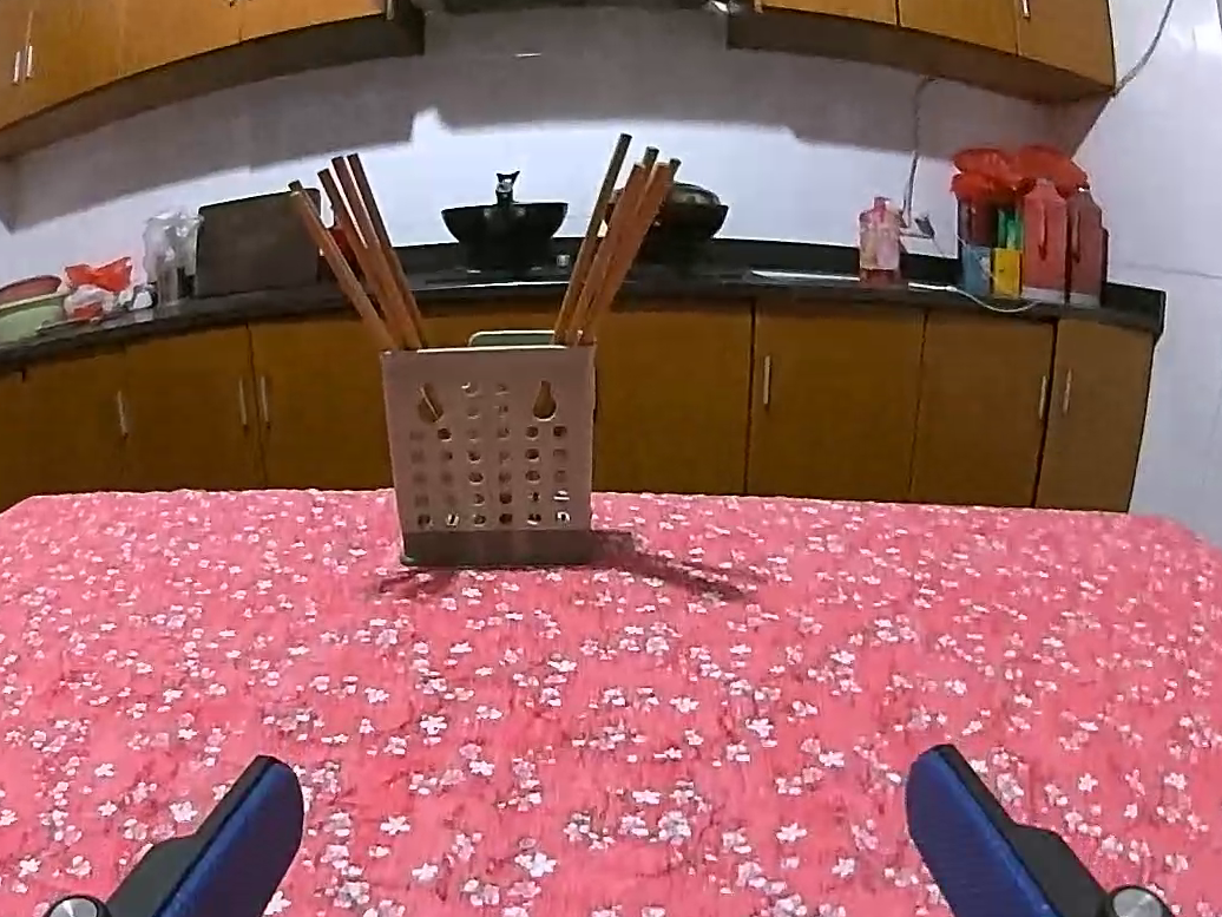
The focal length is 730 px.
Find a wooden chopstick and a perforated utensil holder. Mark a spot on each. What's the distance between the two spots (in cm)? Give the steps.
Wooden chopstick: pixel (361, 301), depth ~ 39.9 cm
Perforated utensil holder: pixel (492, 428), depth ~ 44.0 cm
Offset across the image ~ 10.5 cm
Depth offset = 44.0 - 39.9 = 4.1 cm
Distance = sqrt(offset across the image**2 + depth offset**2) = sqrt(10.5**2 + 4.1**2) = 11.3 cm
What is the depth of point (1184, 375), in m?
1.408
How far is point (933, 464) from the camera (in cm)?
163.9
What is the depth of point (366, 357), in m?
1.519
